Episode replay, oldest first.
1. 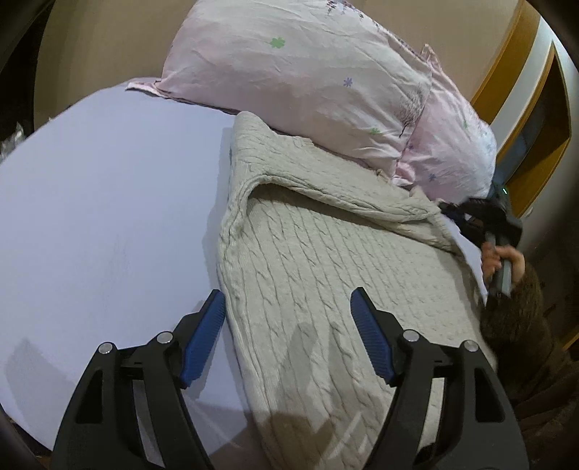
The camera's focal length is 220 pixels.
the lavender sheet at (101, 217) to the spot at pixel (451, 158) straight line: 63 cm.
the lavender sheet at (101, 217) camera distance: 10 cm.
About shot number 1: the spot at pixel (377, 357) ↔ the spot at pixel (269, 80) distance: 33 cm.
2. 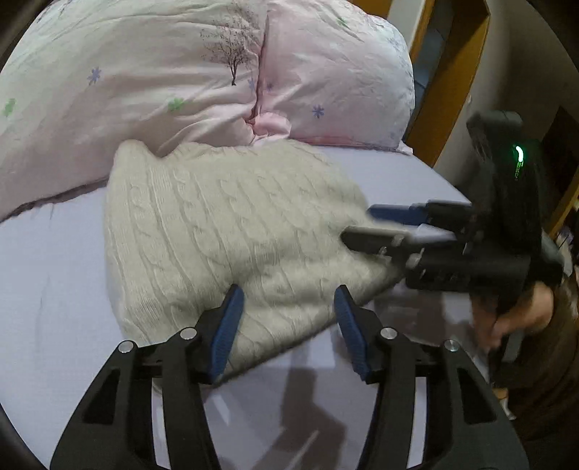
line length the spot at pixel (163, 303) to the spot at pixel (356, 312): 9 cm.
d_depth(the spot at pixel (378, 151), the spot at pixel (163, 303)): 41 cm.
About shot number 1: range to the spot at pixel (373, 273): 18 cm.
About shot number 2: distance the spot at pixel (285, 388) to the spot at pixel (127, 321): 10 cm.
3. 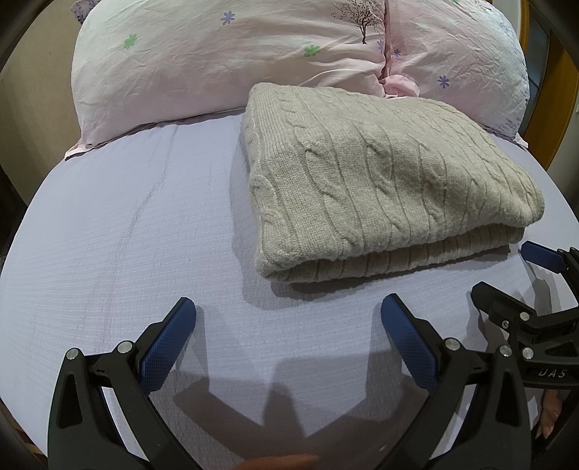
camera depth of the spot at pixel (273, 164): 9 cm.
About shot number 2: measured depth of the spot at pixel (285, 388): 12 cm.
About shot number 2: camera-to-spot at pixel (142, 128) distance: 18 cm.
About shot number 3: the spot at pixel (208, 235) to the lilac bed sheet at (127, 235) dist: 7 cm.
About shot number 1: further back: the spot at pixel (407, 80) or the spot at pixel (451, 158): The spot at pixel (451, 158).
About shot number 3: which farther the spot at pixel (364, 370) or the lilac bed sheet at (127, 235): The lilac bed sheet at (127, 235).
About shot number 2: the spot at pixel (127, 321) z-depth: 8 cm.
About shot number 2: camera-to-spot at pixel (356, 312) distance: 9 cm.
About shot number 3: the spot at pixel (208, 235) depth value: 14 cm.
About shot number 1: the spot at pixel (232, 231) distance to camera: 13 cm.
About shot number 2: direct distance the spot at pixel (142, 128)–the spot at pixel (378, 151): 50 cm.
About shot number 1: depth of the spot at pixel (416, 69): 33 cm.
